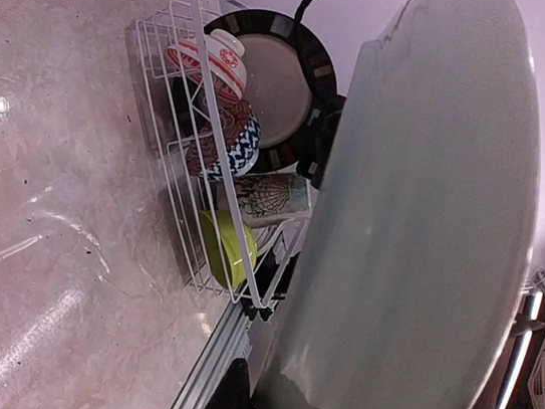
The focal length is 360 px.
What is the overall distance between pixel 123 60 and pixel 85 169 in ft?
0.488

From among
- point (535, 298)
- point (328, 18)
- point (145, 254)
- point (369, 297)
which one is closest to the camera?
point (369, 297)

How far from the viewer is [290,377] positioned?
0.081 m

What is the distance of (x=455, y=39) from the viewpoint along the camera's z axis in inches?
2.55

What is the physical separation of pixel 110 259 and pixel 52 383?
14.4 cm

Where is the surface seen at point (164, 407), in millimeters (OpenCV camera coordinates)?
(-140, 259, 390)

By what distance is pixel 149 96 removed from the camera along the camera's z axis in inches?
15.70

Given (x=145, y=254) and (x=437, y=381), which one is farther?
(x=145, y=254)

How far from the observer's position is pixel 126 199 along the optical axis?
0.380 m

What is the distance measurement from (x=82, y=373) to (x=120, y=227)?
162mm

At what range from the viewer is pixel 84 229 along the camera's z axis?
1.033 ft

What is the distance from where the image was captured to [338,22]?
0.681 metres

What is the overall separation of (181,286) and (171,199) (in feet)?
0.395

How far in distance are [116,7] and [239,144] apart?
0.234 m

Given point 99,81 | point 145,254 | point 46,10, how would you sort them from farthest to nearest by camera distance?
point 145,254 > point 99,81 > point 46,10

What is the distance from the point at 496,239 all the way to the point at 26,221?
1.031 ft

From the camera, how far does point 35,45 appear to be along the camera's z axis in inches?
9.96

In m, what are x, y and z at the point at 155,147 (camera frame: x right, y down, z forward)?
(-0.153, -0.073, 0.440)

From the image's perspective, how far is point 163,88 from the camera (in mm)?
459

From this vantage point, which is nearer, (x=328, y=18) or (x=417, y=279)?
(x=417, y=279)

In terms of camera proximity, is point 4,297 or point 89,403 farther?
point 89,403

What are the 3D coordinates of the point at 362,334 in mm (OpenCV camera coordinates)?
(18, 27, 68)

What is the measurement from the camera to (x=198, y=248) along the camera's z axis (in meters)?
0.517
